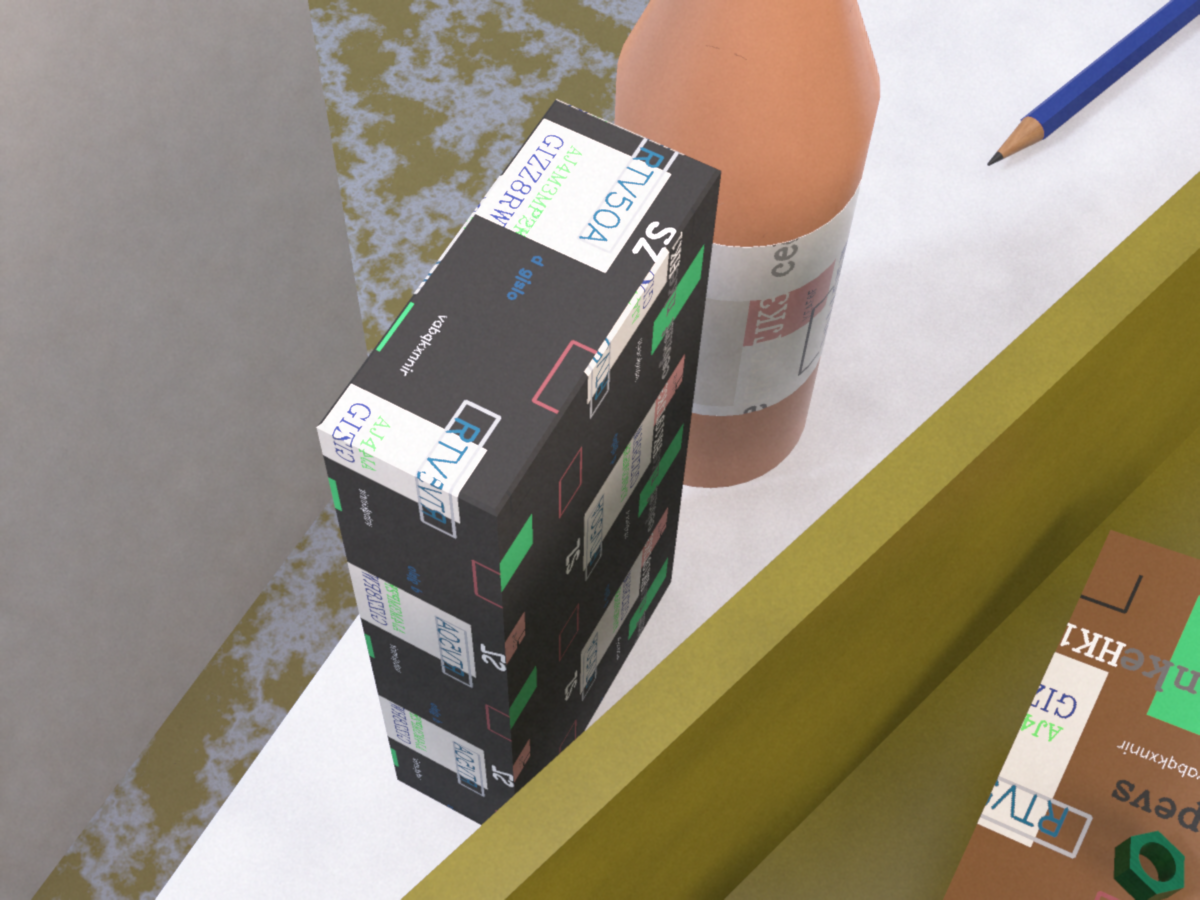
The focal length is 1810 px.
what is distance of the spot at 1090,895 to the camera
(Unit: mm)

As far as I can tell, the spot at 1090,895 is 393 mm from the camera.

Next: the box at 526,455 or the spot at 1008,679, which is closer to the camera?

Of the box at 526,455 and the spot at 1008,679, the one in front from the camera's view is the box at 526,455.

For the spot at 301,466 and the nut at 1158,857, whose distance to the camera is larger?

Given the spot at 301,466 and the nut at 1158,857, the farther one from the lens is the spot at 301,466.

